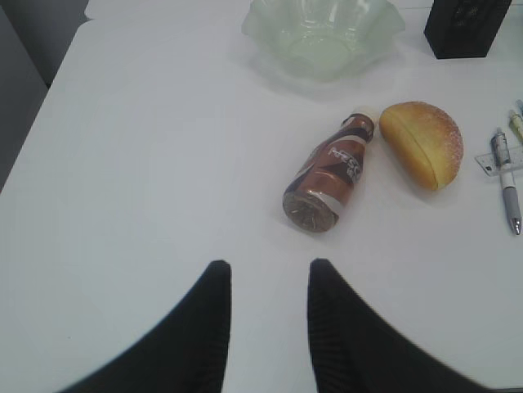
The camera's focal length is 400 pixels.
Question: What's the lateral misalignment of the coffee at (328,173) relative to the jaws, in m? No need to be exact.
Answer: 0.06 right

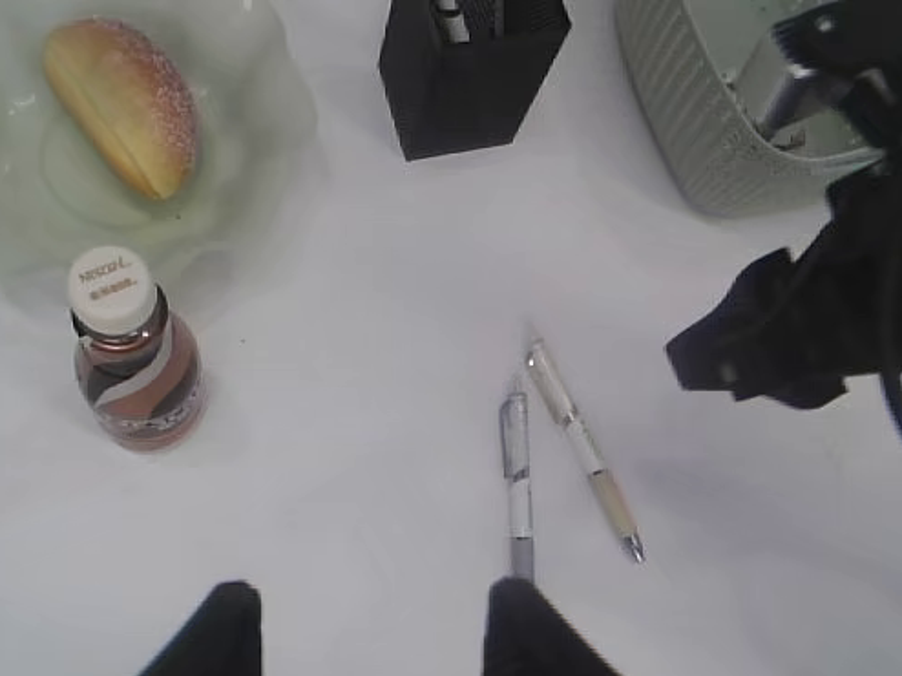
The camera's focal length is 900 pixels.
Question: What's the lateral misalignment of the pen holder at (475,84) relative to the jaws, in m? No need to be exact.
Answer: 0.06 right

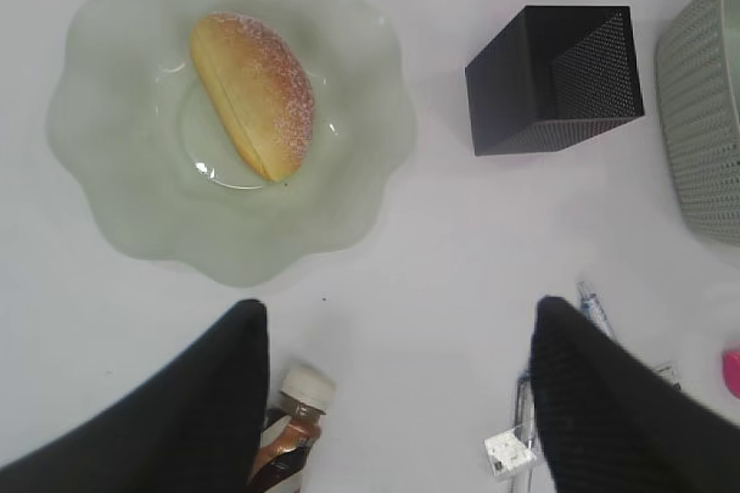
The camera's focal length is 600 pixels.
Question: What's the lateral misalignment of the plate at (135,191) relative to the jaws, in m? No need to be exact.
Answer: 0.16 left

